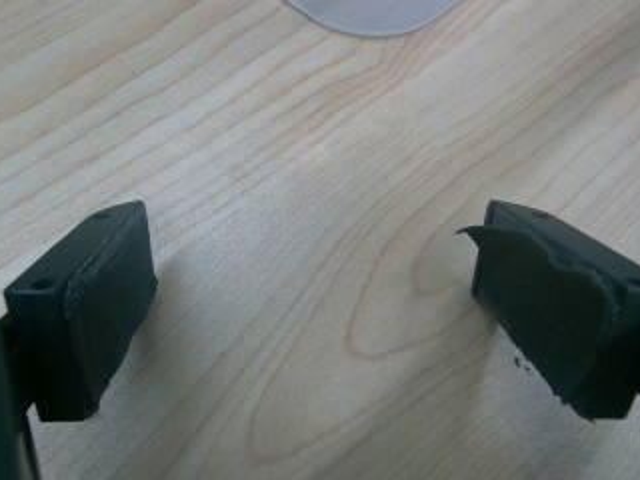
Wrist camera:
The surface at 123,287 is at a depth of eight centimetres.
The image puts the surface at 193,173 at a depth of twelve centimetres.
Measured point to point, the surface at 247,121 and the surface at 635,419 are twelve centimetres apart.
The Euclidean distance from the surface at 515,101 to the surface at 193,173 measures ten centimetres.
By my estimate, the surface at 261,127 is twelve centimetres from the camera.
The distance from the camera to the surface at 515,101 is fourteen centimetres.
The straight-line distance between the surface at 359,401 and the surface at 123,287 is six centimetres.
